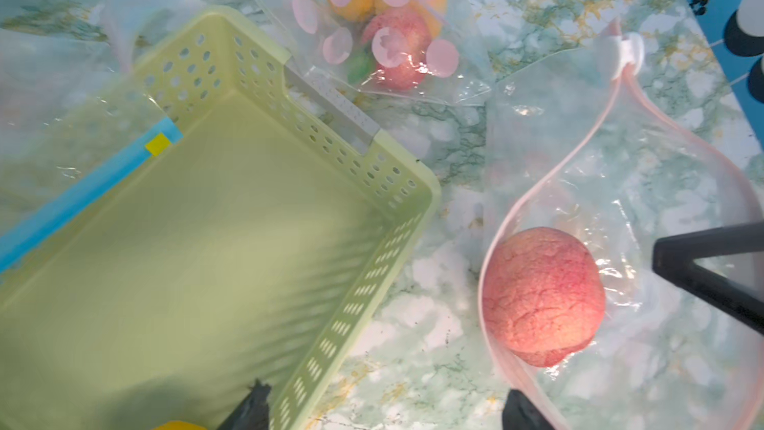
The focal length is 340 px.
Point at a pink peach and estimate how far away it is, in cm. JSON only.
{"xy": [544, 294], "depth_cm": 23.3}
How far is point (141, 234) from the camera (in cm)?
27.3
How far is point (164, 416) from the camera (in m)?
0.248
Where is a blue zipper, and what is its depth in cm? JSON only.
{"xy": [32, 222], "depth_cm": 21.0}
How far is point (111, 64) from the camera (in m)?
0.300
